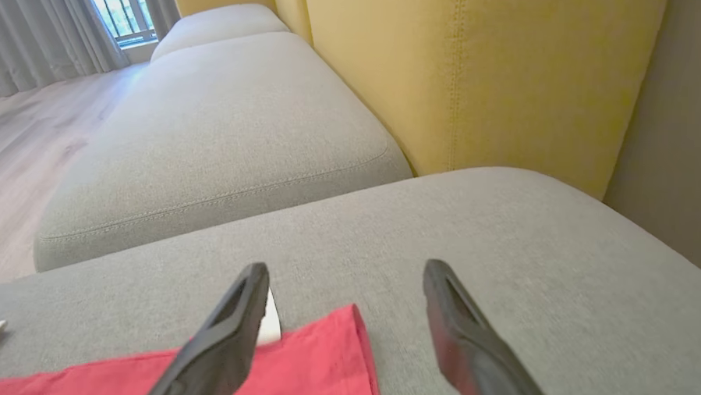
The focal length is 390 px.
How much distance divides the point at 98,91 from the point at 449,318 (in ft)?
10.44

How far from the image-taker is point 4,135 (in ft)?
7.02

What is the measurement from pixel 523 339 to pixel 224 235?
278 millimetres

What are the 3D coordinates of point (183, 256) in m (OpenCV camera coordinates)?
(-0.155, 0.054, 0.346)

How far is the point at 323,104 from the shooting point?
0.70m

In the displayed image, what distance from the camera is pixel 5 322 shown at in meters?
0.29

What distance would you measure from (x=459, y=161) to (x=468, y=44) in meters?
0.15

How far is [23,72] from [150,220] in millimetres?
3679

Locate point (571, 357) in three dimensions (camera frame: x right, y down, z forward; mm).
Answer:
(130, 94, 218)

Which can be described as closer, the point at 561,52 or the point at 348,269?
the point at 348,269

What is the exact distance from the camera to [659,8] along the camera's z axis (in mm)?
487

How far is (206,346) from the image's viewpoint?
7.4 cm

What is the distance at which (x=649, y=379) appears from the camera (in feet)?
0.67

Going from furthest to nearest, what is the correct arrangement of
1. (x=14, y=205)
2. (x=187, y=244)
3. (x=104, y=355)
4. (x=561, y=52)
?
(x=14, y=205) > (x=561, y=52) > (x=187, y=244) > (x=104, y=355)

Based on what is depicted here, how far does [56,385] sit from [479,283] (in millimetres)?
290

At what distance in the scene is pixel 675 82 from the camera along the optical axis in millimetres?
511

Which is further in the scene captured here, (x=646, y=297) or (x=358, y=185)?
(x=358, y=185)

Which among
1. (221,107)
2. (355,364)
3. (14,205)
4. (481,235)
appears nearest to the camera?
(355,364)

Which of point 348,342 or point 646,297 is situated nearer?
point 348,342

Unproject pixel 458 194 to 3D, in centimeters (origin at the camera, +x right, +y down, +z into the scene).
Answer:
(10.9, -0.2, 39.3)

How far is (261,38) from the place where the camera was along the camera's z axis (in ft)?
4.30

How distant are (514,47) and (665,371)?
37.9 cm

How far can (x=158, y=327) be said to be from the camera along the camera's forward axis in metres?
0.26
